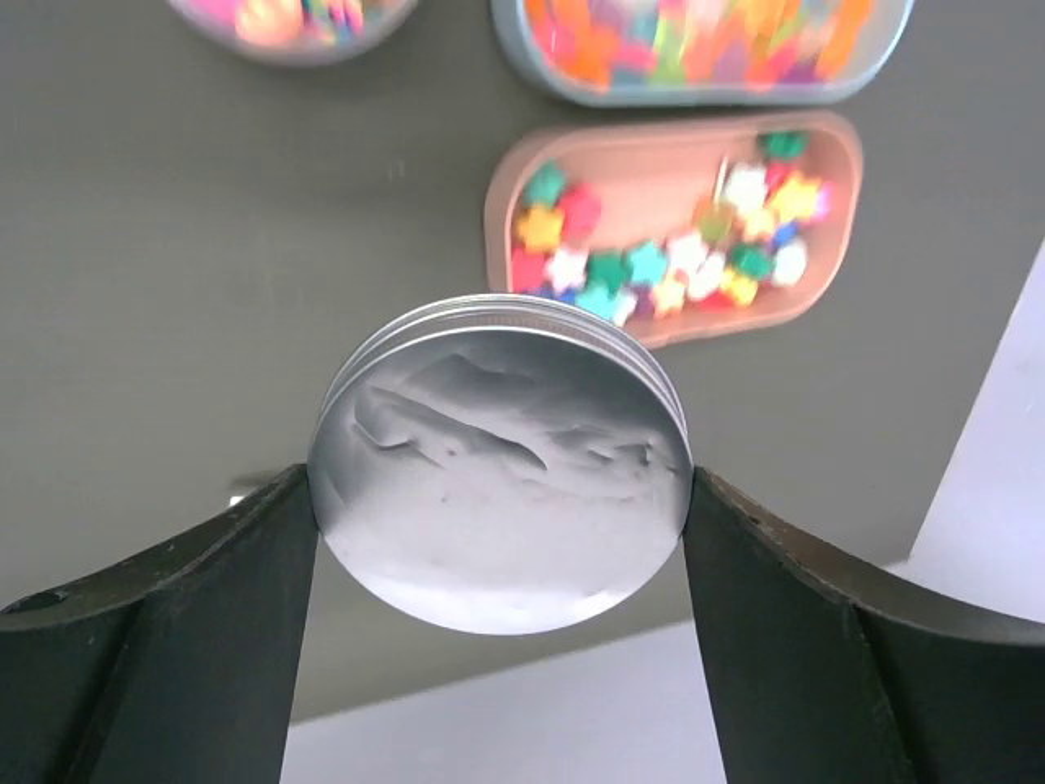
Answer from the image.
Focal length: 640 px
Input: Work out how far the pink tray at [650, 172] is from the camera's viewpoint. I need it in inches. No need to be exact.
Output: about 12 inches
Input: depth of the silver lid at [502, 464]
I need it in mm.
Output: about 135 millimetres
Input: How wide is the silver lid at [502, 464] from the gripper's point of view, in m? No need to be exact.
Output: about 0.08 metres
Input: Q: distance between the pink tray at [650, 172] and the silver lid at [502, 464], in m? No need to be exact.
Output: about 0.23 metres
